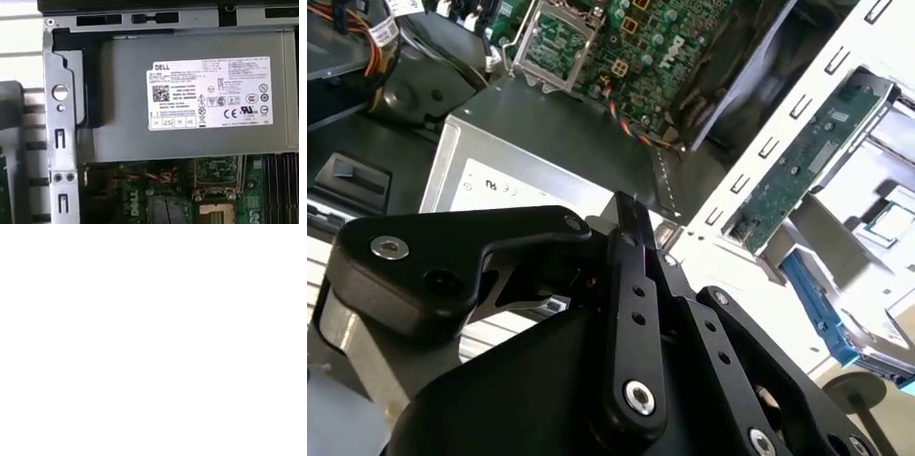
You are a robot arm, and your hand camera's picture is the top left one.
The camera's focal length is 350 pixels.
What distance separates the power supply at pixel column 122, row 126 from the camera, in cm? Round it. Around 22 cm.
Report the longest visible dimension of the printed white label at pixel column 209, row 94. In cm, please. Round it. Best guess, 8 cm.
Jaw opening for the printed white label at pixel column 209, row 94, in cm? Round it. That'd be about 4 cm.
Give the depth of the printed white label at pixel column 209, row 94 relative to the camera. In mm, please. The camera is 216 mm from the printed white label at pixel column 209, row 94.
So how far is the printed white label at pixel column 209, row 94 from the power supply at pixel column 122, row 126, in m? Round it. Approximately 0.06 m.
